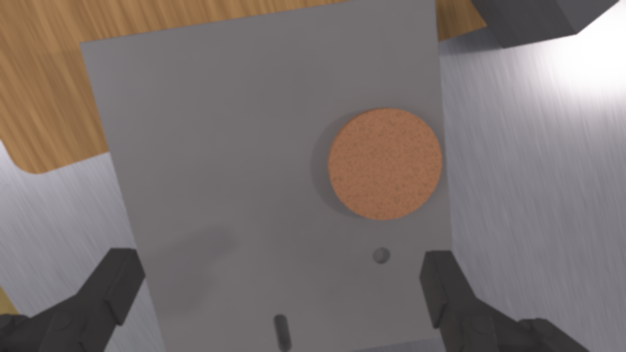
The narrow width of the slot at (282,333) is 0.7cm.
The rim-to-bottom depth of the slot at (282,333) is 0.7cm.
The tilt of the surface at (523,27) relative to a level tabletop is 90°.
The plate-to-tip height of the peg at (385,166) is 0.8cm.
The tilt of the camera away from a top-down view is 13°.
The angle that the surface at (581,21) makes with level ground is 0°.
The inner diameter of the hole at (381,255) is 0.9cm.
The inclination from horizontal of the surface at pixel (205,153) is 0°.
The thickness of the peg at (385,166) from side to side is 5.3cm.
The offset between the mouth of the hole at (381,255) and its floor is 0.3cm.
